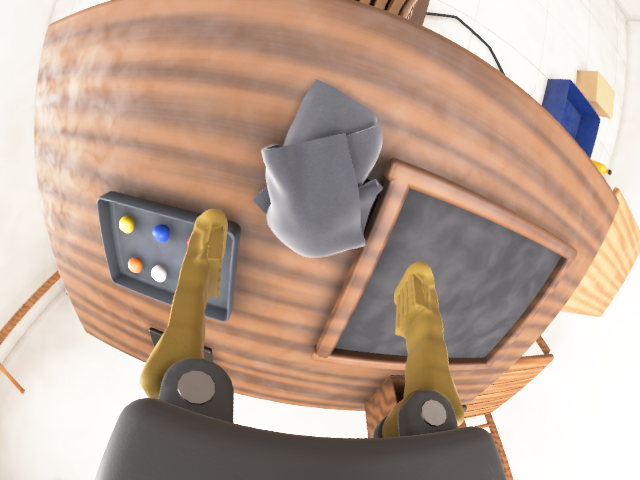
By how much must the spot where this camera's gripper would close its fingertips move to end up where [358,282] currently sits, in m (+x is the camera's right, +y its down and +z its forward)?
(0.044, 0.037, 0.133)

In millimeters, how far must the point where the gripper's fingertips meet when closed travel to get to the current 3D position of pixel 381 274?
169

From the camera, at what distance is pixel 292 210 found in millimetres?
196

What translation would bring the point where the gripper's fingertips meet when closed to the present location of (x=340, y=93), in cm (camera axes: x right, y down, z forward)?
(1.9, -14.0, 5.8)

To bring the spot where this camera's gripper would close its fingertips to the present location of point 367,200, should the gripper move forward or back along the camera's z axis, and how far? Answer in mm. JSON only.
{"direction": "forward", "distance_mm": 82}

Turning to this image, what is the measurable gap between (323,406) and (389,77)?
612 mm

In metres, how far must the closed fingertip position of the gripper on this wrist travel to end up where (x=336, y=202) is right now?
0.08

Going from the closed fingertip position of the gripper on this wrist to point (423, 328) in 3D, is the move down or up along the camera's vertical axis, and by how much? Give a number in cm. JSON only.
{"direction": "down", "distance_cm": 2.8}

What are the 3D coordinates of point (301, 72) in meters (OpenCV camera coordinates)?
(-0.017, -0.154, 0.191)

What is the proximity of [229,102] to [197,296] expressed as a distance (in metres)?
0.20

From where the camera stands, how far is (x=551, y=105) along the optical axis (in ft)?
2.34

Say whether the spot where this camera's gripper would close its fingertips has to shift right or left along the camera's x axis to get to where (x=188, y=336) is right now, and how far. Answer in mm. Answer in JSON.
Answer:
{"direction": "left", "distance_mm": 36}

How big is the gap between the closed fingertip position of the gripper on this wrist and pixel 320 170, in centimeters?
8.4

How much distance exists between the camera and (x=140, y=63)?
0.560 feet

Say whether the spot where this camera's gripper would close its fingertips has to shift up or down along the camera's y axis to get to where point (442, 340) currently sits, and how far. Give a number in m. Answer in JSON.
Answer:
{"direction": "down", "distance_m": 0.032}

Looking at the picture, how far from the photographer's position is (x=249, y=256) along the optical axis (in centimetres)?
28.5

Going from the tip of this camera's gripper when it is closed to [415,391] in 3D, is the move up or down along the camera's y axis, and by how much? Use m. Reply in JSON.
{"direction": "down", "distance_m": 0.041}

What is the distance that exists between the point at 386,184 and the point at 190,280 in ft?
0.64

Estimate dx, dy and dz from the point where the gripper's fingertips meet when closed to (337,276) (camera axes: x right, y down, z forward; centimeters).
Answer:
(2.2, 3.5, 16.2)

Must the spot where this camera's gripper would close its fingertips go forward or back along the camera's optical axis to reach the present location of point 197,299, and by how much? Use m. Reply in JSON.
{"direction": "back", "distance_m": 0.063}
